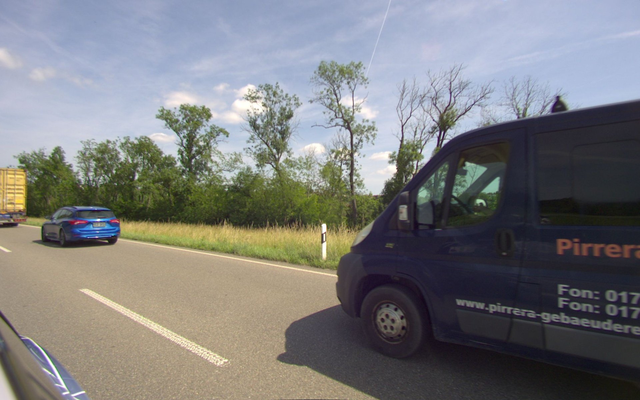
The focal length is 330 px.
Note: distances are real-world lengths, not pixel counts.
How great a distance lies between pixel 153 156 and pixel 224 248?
48547mm

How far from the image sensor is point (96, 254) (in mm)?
10428

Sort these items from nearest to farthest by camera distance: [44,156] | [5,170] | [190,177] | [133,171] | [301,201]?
1. [5,170]
2. [301,201]
3. [190,177]
4. [133,171]
5. [44,156]

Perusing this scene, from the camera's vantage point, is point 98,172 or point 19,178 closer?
point 19,178

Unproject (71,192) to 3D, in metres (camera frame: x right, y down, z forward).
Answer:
(-46.66, -1.20, 63.72)

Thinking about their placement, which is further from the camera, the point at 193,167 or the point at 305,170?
the point at 193,167

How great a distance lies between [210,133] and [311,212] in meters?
24.8

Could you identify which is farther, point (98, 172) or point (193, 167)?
point (98, 172)

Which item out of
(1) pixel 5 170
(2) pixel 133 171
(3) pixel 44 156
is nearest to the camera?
(1) pixel 5 170

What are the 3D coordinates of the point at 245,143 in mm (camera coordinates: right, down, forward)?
(-8649, -6692, 41248)

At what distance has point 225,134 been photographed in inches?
2250

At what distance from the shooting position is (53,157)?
68543mm

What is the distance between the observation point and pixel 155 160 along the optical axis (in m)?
52.8

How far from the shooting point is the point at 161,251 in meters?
11.0

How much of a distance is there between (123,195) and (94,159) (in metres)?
8.75

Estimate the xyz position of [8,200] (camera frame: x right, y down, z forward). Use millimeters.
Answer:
(-19651, 71, 21328)

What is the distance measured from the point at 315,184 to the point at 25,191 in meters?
38.0

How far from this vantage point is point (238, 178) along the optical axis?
4761cm

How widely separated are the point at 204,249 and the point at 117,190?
6240 cm

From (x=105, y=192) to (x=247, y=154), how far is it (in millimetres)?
38283

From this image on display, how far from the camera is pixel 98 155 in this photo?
63407 mm

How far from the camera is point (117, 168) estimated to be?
6312 centimetres

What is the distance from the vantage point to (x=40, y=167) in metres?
69.4
